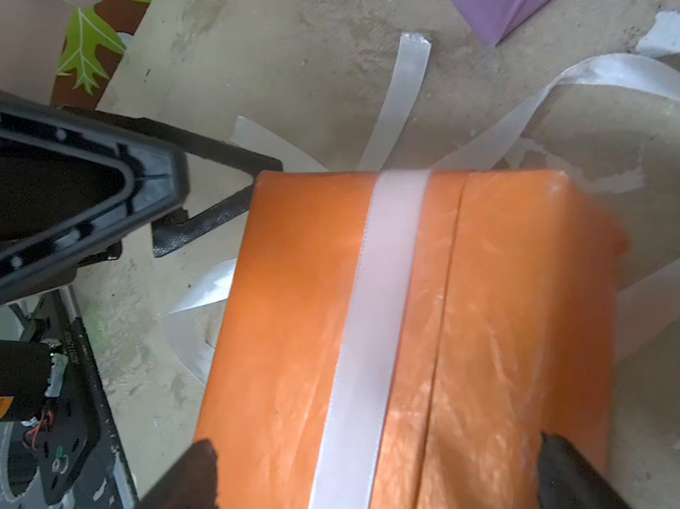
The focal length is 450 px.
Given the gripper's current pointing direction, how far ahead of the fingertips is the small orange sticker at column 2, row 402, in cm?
19.6cm.
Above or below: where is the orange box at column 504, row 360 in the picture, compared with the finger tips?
Above.
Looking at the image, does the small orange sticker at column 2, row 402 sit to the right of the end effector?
No.
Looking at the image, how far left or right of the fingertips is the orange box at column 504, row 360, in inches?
Right: 1.3in.
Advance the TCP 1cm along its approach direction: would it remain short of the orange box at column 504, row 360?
Yes.
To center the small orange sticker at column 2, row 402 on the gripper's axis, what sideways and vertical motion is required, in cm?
Left: 30.6cm, down: 20.8cm.
